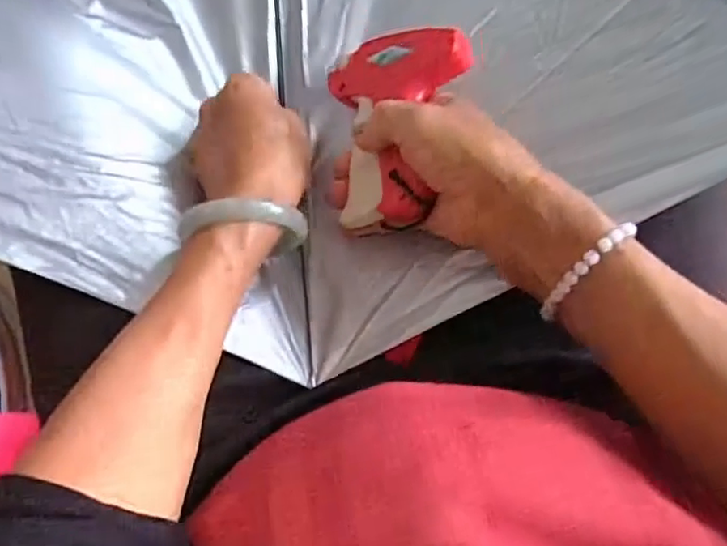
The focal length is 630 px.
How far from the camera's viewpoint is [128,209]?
0.360m

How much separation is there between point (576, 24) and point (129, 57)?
0.295 m

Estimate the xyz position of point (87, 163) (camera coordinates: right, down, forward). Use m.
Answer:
(-0.160, -0.064, 0.367)

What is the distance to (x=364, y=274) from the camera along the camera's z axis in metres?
0.389

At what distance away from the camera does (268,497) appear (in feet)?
0.854

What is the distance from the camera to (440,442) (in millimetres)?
254

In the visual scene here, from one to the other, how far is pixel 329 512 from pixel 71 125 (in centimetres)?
27.5

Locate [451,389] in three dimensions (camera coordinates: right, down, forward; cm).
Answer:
(4.1, 5.4, 29.5)

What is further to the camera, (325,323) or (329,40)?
(329,40)

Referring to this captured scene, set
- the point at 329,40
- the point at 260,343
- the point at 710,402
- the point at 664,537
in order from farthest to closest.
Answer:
the point at 329,40 > the point at 260,343 > the point at 710,402 > the point at 664,537

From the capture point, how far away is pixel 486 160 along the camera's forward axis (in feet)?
1.027

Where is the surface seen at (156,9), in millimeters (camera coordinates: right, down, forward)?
(-140, -178, 427)

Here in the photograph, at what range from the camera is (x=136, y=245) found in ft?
1.152

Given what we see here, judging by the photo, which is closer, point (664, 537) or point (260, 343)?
point (664, 537)

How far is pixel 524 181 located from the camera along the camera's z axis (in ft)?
1.002

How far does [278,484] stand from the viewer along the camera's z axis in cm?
26.5

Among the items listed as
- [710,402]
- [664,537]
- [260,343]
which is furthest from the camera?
[260,343]

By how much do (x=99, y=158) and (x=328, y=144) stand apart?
150 mm

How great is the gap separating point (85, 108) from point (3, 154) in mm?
56

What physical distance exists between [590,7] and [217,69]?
0.830ft

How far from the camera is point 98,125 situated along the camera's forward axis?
0.383 meters

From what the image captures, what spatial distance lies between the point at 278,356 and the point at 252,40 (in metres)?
0.230

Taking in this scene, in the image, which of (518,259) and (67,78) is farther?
(67,78)
